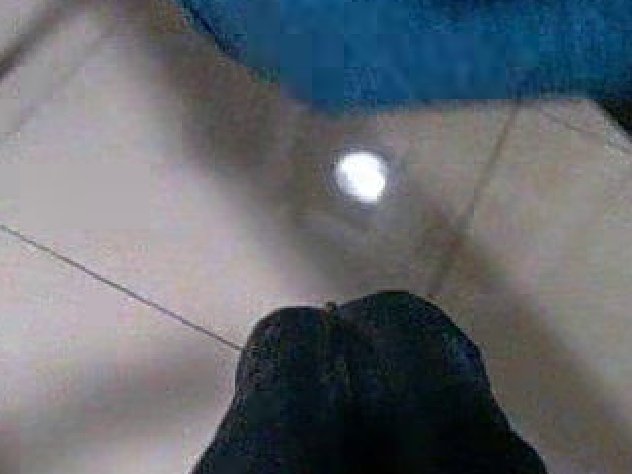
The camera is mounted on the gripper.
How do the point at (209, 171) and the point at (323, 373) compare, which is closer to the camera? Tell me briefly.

The point at (323, 373) is closer.

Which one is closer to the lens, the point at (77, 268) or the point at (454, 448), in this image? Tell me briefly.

Pretty sure it's the point at (454, 448).

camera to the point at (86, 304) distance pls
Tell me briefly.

The camera is 866 mm from the point at (86, 304).

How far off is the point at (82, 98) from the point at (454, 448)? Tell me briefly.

Close to 1015 mm.

